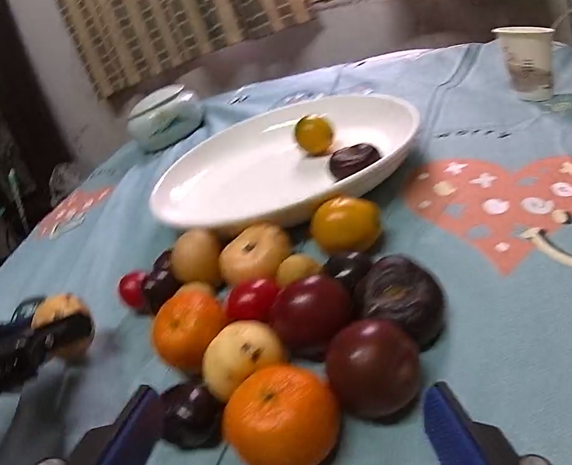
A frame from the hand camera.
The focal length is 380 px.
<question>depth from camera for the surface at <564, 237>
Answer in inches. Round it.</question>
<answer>Somewhere near 7 in.</answer>
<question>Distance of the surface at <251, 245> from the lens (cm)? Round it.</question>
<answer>The surface at <251, 245> sits about 24 cm away.</answer>
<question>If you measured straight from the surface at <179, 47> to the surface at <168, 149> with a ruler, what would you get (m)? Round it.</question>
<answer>Estimated: 0.77 m.</answer>
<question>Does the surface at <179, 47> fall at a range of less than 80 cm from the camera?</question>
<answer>No.</answer>
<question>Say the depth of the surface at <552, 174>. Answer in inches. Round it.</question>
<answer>Roughly 9 in.</answer>
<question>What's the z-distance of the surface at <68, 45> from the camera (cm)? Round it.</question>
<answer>129 cm or so.</answer>
